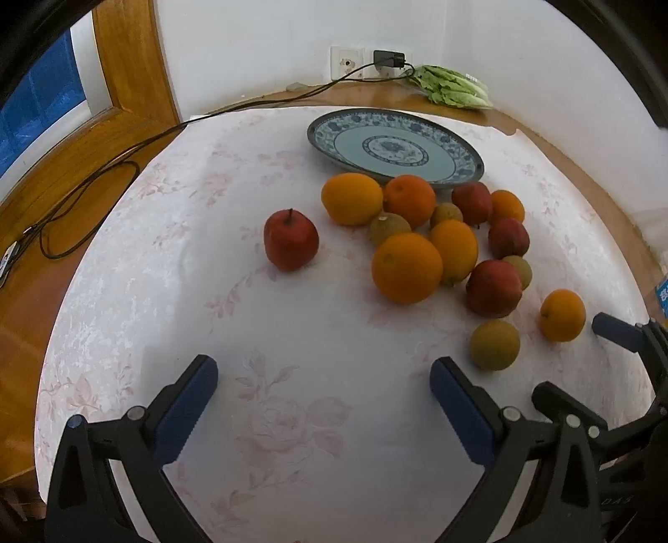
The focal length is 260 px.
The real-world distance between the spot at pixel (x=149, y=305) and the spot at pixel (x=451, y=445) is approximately 18 cm.
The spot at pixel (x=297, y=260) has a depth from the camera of 13 cm.
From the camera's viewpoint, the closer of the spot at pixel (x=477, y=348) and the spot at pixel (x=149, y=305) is the spot at pixel (x=477, y=348).
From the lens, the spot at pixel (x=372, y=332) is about 12 cm away.
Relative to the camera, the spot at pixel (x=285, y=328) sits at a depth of 12 cm.
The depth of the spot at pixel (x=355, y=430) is 10 cm.
